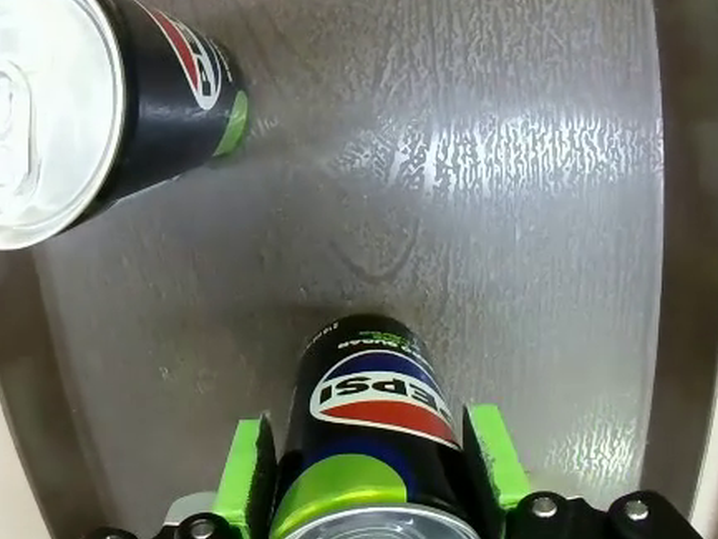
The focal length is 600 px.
From where the camera is, is the glossy brown tray at x=491, y=135 the more distant one compared to the dark soda can at x=362, y=508? Reply YES or NO. Answer: YES.
Could you tell me how far apart the glossy brown tray at x=491, y=135 and the dark soda can at x=362, y=508 really are? (in centimetres) Round it. Answer: 15
Find the real distance, not the image one, between the point at x=602, y=332 and the point at x=675, y=184. (in centimetres) Round it. Answer: 7
Checking: how far is the point at x=57, y=203 from my camera right now? (in centimetres) Round it. Answer: 9
Can you tell how far the point at x=118, y=417 is from the camera? (in centimetres) Round it. Answer: 23
